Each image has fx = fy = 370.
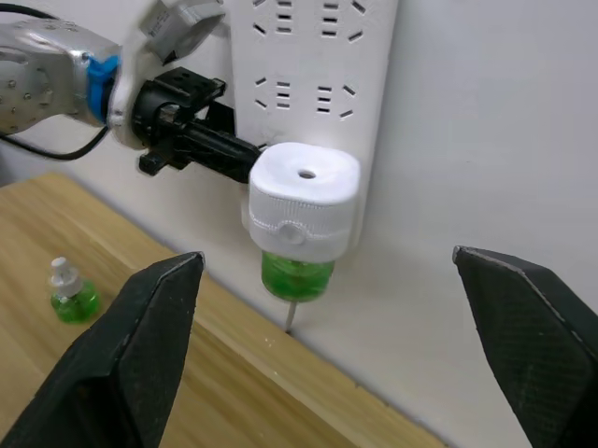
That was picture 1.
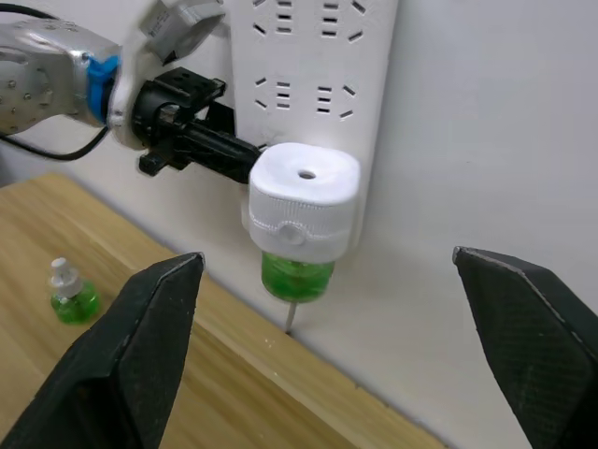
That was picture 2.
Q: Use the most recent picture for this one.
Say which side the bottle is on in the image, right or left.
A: left
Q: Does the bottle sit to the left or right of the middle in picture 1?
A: left
